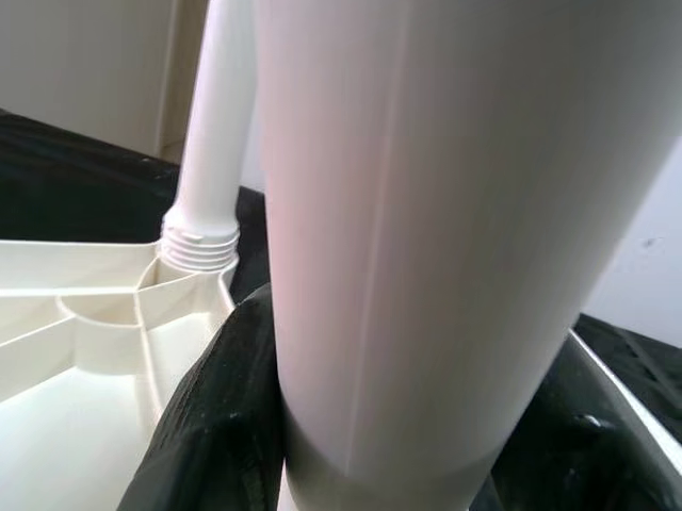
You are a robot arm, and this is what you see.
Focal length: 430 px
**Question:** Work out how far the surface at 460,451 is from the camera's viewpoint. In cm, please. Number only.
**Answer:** 5.8

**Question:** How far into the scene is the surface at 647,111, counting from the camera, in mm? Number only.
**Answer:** 43

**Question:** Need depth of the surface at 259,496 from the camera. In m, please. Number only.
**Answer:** 0.059

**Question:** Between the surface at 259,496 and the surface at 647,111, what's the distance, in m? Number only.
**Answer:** 0.066

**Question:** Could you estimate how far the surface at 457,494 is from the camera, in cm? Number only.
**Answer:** 6.4

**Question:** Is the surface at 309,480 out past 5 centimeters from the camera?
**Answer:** Yes.

